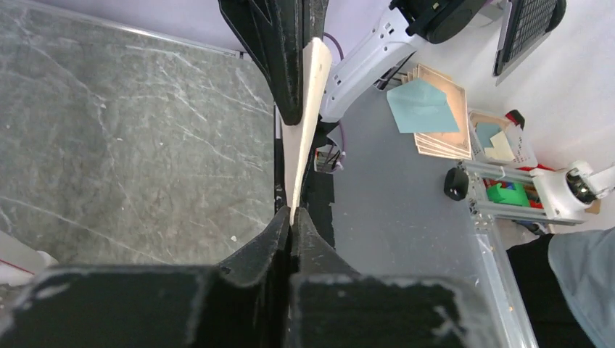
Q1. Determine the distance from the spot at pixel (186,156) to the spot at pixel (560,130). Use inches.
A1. 71.9in.

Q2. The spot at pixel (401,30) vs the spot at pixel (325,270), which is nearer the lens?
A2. The spot at pixel (325,270).

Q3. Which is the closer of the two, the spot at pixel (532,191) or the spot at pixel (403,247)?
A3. The spot at pixel (403,247).

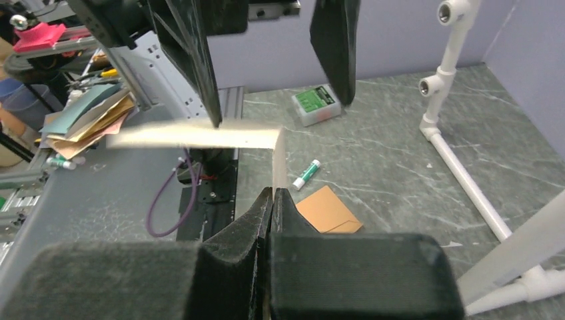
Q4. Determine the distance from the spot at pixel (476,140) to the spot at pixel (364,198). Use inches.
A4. 12.1in.

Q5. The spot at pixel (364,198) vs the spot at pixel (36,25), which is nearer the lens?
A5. The spot at pixel (364,198).

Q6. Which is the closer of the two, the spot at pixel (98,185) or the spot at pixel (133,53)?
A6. The spot at pixel (133,53).

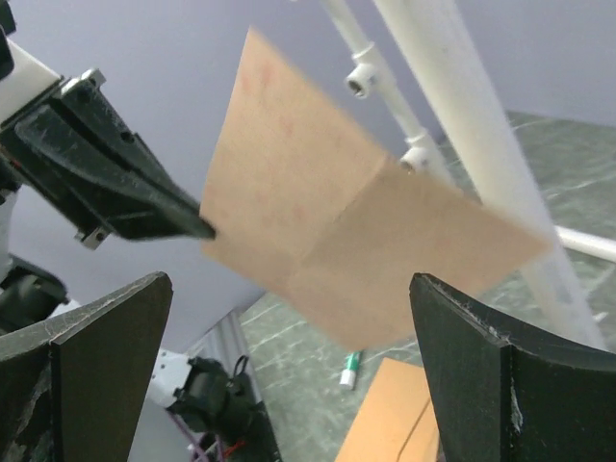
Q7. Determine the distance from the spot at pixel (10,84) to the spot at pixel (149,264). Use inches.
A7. 24.7in.

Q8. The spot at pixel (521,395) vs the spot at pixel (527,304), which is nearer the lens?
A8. The spot at pixel (521,395).

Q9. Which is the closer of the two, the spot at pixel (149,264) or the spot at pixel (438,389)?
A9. The spot at pixel (438,389).

